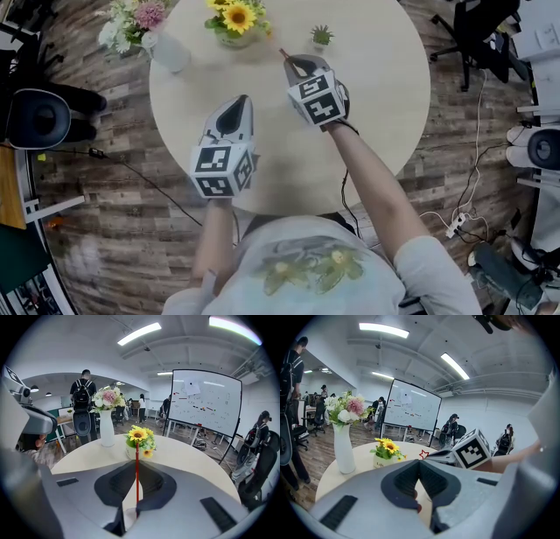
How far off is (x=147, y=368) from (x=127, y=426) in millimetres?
3638

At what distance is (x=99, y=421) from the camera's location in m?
2.198

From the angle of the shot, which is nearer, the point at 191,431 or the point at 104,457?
the point at 104,457

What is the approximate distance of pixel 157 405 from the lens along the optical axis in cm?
456.0

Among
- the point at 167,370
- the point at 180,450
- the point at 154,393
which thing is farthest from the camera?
the point at 154,393

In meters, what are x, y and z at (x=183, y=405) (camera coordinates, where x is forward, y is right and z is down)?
(0.902, 0.711, -0.350)

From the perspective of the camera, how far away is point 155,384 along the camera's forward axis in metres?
4.117

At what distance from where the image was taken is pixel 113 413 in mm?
3165

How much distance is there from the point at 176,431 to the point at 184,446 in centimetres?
273.6

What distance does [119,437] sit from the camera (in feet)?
1.788

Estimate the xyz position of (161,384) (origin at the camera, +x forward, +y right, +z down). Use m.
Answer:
(3.929, 1.509, -2.954)

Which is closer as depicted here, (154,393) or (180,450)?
(180,450)

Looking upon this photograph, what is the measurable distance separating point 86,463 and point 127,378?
11.958 feet

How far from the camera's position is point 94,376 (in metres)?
1.864

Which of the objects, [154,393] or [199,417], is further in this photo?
[154,393]

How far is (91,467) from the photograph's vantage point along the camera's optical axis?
0.244m

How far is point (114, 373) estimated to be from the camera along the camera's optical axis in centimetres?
224.7

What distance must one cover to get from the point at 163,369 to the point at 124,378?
2183 millimetres

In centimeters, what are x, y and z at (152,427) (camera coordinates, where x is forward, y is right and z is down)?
(312.8, 65.9, -2.8)

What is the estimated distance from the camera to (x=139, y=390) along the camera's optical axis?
455.5cm

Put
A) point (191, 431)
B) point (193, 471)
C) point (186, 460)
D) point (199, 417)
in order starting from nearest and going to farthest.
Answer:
point (193, 471), point (186, 460), point (199, 417), point (191, 431)

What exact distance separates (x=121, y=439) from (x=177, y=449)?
0.445 meters

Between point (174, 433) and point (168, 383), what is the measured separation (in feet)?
11.030
